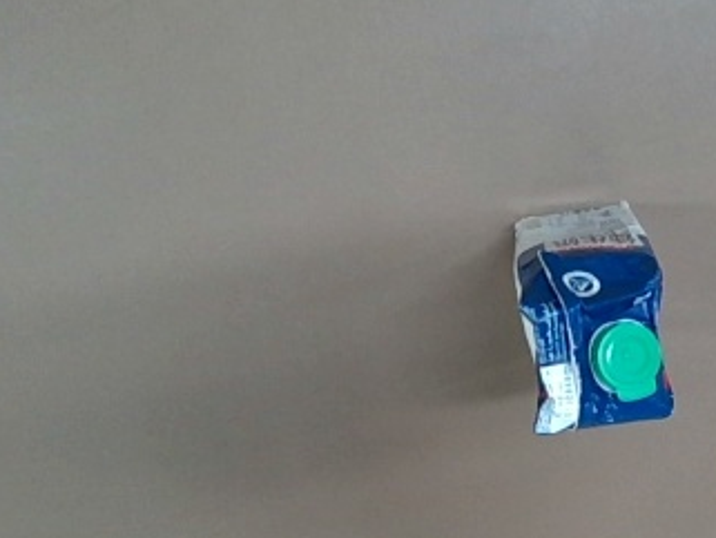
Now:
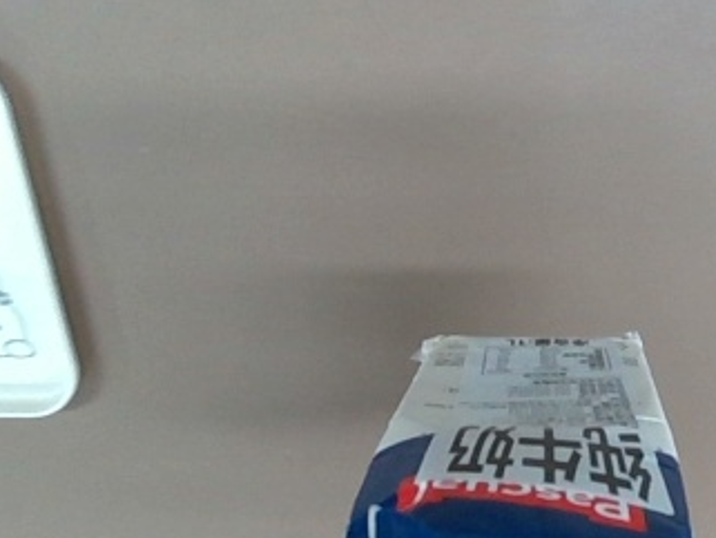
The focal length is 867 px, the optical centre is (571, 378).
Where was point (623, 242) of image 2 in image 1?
[371, 329]
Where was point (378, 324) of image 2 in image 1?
[190, 440]
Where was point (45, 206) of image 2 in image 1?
out of view
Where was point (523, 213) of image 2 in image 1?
[282, 323]
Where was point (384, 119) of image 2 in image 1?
[150, 273]
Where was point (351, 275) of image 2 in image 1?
[157, 405]
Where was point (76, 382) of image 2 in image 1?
out of view
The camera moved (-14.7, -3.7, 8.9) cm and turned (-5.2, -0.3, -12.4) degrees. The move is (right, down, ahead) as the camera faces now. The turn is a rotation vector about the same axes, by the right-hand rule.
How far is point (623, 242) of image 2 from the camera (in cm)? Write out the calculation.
In image 1: (371, 329)
Lens distortion: small
Corrected for the turn = (371, 329) rotated by (5.2, 0.3, 12.4) degrees = (397, 208)
Disparity in x = 397 − 623 = -226 px
Pixels from centre = 397 − 571 = -174 px
Depth = (focal length × move right − pixels from centre × move ahead) ÷ disparity = (867 × (-14.7) − (-174) × 8.9) ÷ (-226) = (-12744.9 − (-1548.6)) ÷ (-226) = -11196.3 ÷ (-226) = 49.5 cm
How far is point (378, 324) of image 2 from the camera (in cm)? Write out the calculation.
In image 1: (190, 440)
Lens distortion: small
Corrected for the turn = (190, 440) rotated by (5.2, 0.3, 12.4) degrees = (199, 279)
Disparity in x = 199 − 378 = -179 px
Pixels from centre = 199 − 571 = -372 px
Depth = (focal length × move right − pixels from centre × move ahead) ÷ disparity = (867 × (-14.7) − (-372) × 8.9) ÷ (-179) = (-12744.9 − (-3310.8)) ÷ (-179) = -9434.1 ÷ (-179) = 52.7 cm
